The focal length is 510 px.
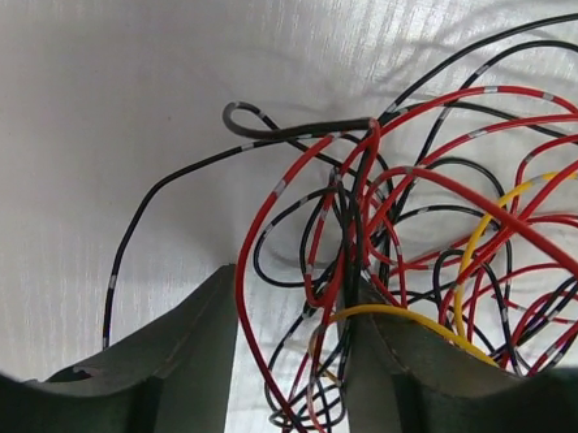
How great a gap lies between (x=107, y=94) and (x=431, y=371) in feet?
0.328

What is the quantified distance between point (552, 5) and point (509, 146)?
0.119 ft

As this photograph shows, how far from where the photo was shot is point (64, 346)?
162mm

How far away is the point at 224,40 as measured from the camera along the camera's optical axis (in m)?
0.122

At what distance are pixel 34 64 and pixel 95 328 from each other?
0.270 ft

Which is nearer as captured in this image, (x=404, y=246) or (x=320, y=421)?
(x=404, y=246)

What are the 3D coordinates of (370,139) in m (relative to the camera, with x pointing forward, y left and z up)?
(0.128, -0.019, 0.019)

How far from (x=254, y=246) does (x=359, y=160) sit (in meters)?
0.040

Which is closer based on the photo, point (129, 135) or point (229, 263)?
point (129, 135)

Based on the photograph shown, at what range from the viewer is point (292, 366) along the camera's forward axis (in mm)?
171

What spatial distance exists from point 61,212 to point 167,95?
4.6 cm

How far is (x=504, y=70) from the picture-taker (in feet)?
0.429

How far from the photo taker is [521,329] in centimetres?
16.5

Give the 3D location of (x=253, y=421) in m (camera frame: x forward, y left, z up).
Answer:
(0.186, 0.014, -0.076)

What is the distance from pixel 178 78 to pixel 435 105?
64 mm

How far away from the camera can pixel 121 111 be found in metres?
0.128

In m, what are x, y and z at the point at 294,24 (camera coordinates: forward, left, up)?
(0.122, -0.001, 0.046)

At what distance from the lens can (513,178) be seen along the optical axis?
14.5cm

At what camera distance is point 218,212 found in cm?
14.4

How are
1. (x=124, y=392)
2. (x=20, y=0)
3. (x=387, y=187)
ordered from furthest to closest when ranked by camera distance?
1. (x=387, y=187)
2. (x=20, y=0)
3. (x=124, y=392)

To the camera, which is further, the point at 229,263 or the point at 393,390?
the point at 229,263

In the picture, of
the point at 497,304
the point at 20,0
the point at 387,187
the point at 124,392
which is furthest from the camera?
the point at 497,304

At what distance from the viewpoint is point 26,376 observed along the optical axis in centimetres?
16.7
